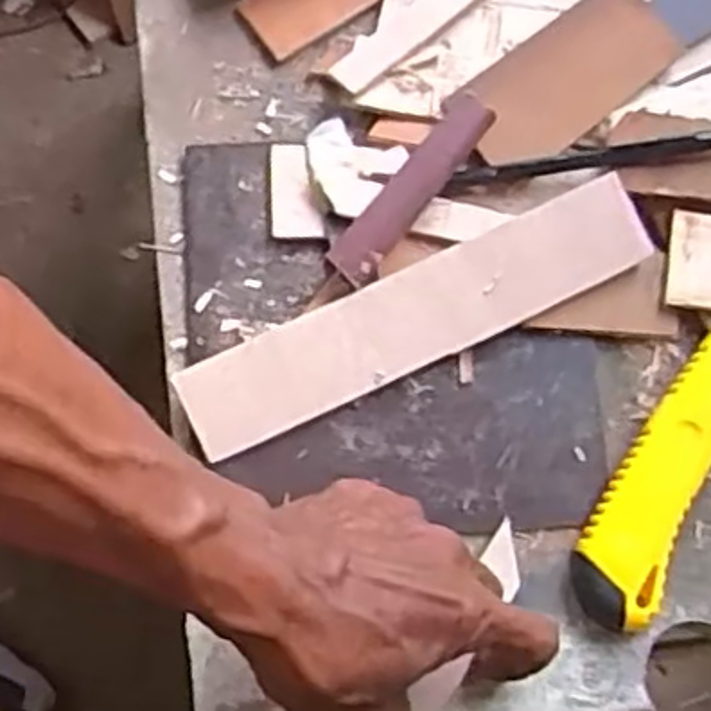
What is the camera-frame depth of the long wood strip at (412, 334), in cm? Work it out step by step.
Opposite edges: (190, 421), (638, 214)
Physical span across the view ≈ 21.7 cm
Span in the image = √((638 − 190)² + (421 − 214)²) = 494 px
Focal length ≈ 1070 px
Depth = focal length × physical span ÷ span in the image = 1070 × 21.7 ÷ 494 = 47.0 cm
